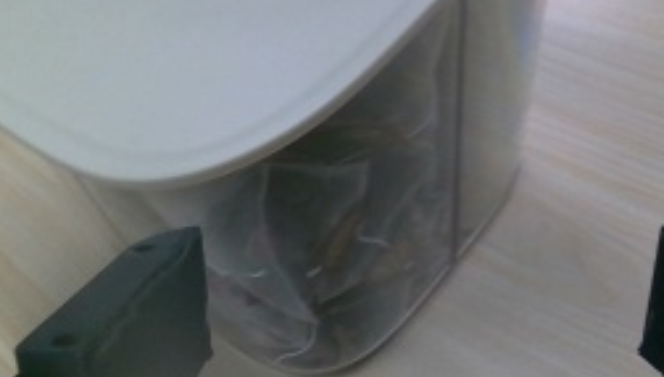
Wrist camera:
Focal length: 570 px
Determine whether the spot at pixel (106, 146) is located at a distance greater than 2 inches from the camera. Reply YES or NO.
YES

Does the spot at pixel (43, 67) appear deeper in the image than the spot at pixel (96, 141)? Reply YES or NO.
YES

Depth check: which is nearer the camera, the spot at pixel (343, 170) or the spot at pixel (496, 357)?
spot at pixel (343, 170)

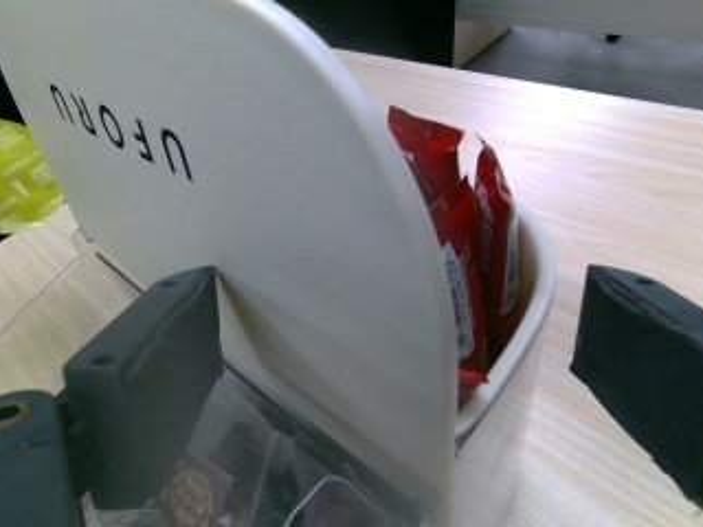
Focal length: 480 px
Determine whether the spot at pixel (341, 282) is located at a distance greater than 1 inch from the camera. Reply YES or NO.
YES

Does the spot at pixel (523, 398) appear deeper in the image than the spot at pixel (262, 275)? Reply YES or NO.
YES

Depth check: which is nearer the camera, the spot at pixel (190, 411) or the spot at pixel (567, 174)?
spot at pixel (190, 411)

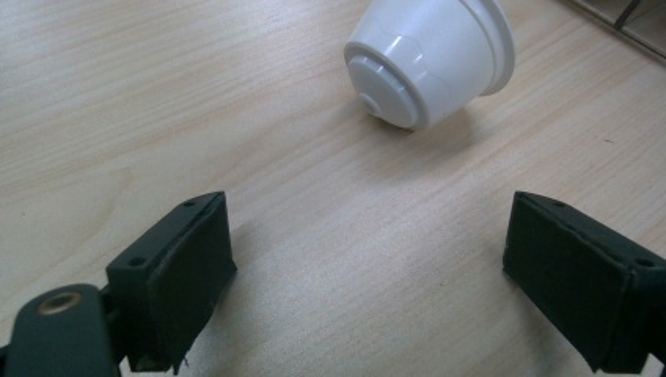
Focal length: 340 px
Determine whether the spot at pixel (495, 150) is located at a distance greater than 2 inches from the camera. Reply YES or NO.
YES

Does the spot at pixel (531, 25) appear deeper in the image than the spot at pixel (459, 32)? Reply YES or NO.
YES

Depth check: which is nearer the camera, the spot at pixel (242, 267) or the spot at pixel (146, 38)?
spot at pixel (242, 267)

